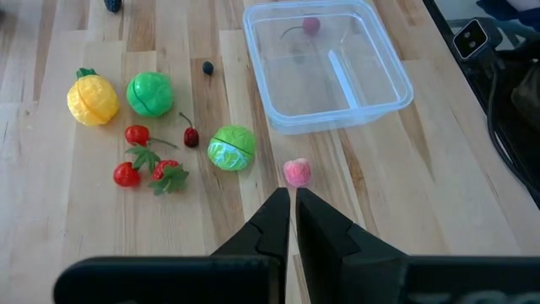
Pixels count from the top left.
Would a small pan to the right move the yellow fruit at <93, 98> closer to the edge of the picture?
=> yes
Is the gripper's left side, from the camera's view, the side facing the round red fruit at <126, 176>?
=> yes
If you pan a magnifier upward starting at the photo's bottom edge, which of the round red fruit at <126, 176> or the yellow fruit at <93, 98> does it pass over first?
=> the round red fruit
Sweeping upward from the bottom border of the picture, would the round red fruit at <126, 176> be reached after the plain green ball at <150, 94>?
=> no
Does a rightward nudge carry the plain green ball toward the centre or away from the centre of the image?
=> toward the centre
